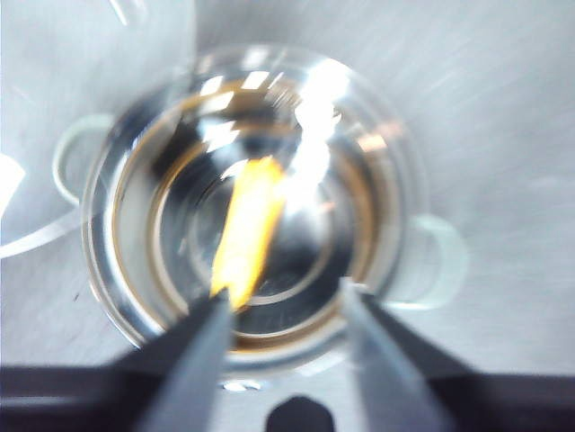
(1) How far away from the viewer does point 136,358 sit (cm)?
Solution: Approximately 7.2 centimetres.
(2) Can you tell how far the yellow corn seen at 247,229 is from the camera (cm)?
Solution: 33.2 centimetres or so.
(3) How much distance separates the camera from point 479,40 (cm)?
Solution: Approximately 47.9 centimetres.
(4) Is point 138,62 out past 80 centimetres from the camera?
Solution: No.
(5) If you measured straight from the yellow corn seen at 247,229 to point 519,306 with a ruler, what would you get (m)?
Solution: Looks like 0.290 metres.
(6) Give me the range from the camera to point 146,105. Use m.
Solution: I'd say 0.332 metres.
